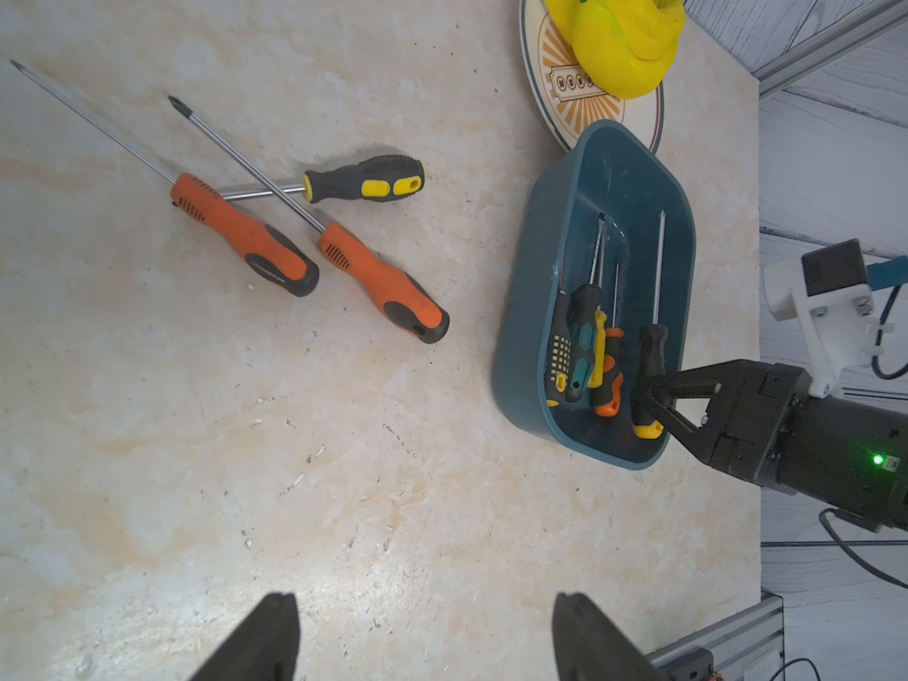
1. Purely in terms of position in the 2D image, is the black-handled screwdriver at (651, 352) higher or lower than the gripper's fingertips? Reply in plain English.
The black-handled screwdriver at (651, 352) is higher in the 2D image.
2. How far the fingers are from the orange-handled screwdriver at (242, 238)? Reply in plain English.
The orange-handled screwdriver at (242, 238) lies roughly 196 mm from the fingertips.
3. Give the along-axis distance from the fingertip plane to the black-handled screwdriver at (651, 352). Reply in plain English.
Looking down the gripper's axis, the fingertips are behind the black-handled screwdriver at (651, 352) by 236 mm.
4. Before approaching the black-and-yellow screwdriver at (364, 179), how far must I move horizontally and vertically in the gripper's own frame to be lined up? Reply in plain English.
The alignment correction needed for the black-and-yellow screwdriver at (364, 179) in the gripper's frame is 30 mm to the left and 77 mm up.
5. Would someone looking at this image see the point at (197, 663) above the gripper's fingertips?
No.
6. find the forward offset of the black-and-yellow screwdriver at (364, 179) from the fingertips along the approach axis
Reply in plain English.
For the fingertips to be even with the black-and-yellow screwdriver at (364, 179), the arm must advance 218 mm.
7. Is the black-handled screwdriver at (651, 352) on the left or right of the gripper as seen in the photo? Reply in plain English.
The lateral correction needed for the black-handled screwdriver at (651, 352) is to the right.
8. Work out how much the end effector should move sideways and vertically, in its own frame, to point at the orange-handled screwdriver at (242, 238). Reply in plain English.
In the gripper frame, pointing the fingers straight at the orange-handled screwdriver at (242, 238) calls for a shift of 93 mm to the left and 51 mm up.
